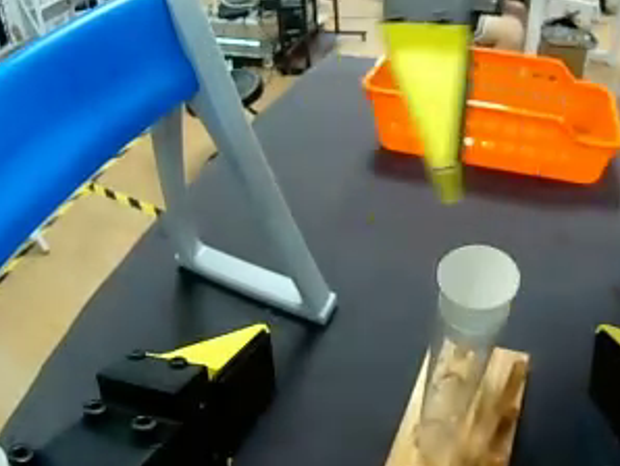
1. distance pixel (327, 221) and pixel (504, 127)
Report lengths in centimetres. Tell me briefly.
Straight-line distance, pixel (327, 221) to pixel (504, 127): 20.7 centimetres.
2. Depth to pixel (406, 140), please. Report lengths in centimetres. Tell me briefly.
From the viewpoint of this photo, pixel (406, 140) is 49.1 centimetres away.
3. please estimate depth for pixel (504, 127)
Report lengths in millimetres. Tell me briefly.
From the lens, pixel (504, 127) is about 414 millimetres away.
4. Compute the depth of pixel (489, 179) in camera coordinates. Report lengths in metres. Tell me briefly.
The distance between the lens and pixel (489, 179) is 0.454 metres.
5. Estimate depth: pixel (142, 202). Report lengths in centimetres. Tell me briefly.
The depth of pixel (142, 202) is 178.5 centimetres.
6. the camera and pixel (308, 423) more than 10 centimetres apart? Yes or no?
yes
